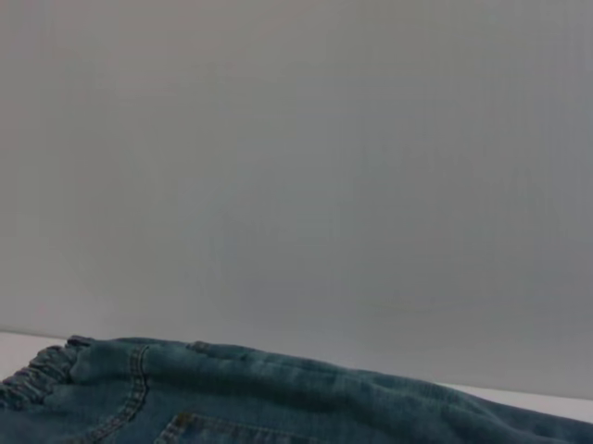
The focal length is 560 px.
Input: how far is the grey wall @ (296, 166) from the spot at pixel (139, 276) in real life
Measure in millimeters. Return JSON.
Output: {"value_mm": 173}
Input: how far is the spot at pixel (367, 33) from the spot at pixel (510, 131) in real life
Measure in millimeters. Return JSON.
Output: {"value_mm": 103}
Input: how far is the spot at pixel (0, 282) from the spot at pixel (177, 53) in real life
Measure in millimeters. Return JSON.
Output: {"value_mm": 288}
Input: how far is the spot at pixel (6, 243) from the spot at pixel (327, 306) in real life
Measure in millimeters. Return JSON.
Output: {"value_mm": 296}
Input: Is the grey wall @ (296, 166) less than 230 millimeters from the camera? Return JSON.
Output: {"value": false}
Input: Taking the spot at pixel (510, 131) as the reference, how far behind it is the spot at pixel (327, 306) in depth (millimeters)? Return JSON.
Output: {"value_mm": 82}
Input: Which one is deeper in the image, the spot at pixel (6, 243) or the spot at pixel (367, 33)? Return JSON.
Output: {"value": "spot at pixel (6, 243)"}
